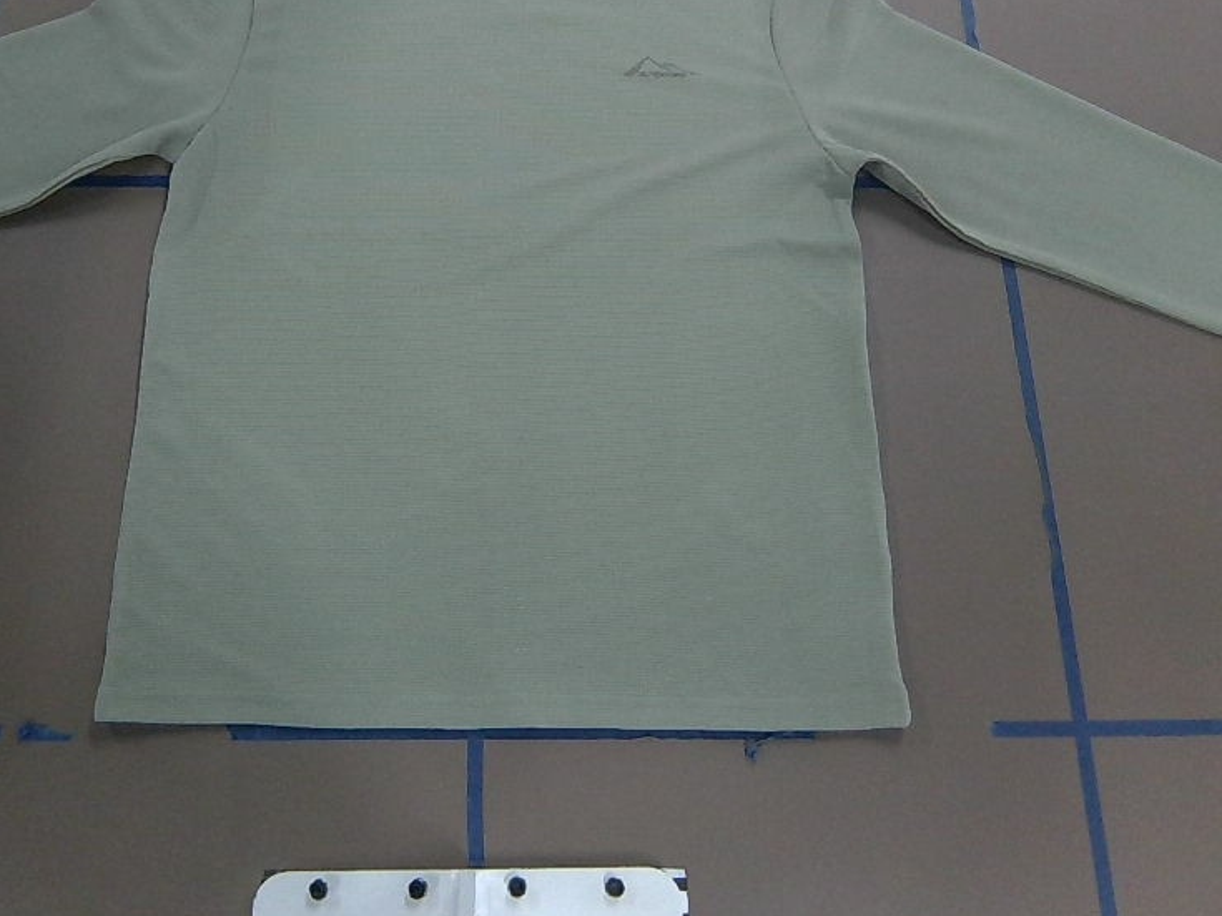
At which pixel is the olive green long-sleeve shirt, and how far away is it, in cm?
(502, 358), 85.0 cm
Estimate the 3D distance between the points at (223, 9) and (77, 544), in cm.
43.7
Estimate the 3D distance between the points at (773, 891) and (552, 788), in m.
0.150
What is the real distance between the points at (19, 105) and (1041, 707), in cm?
86.2
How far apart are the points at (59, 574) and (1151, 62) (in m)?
0.921
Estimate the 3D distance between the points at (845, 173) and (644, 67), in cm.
18.0
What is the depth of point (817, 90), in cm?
92.6
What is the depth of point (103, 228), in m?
0.886
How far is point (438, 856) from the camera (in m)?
0.730
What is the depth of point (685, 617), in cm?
78.2
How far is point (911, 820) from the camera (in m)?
0.739
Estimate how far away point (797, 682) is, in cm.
76.5
